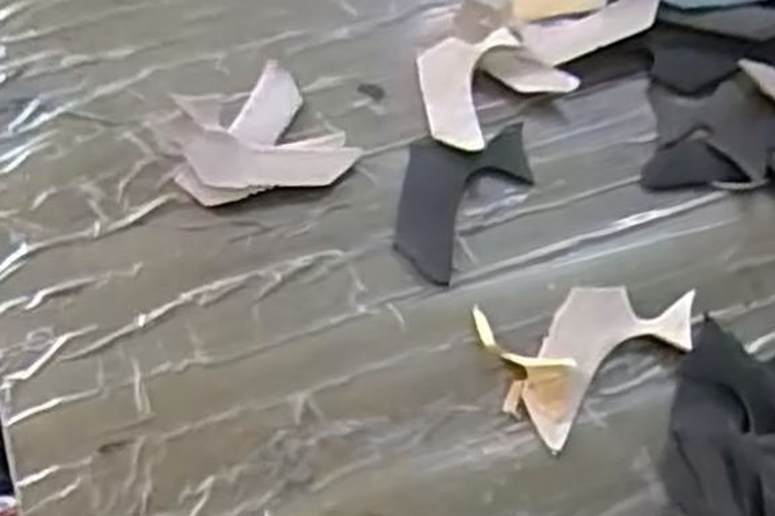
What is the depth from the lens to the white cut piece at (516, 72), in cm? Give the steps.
Opposite edges: (438, 142), (554, 67)
Physical size parallel to the image plane ≈ 7.8 cm
Size in the image = √((554 − 438)² + (142 − 67)²) = 138 px
Focal length ≈ 950 px
Distance = focal length × physical size / size in the image = 950 × 7.8 / 138 = 53.7 cm
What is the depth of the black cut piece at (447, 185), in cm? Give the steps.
Opposite edges: (521, 123), (407, 261)
Physical size parallel to the image plane ≈ 9.3 cm
Size in the image = √((521 − 407)² + (261 − 123)²) = 179 px
Distance = focal length × physical size / size in the image = 950 × 9.3 / 179 = 49.4 cm
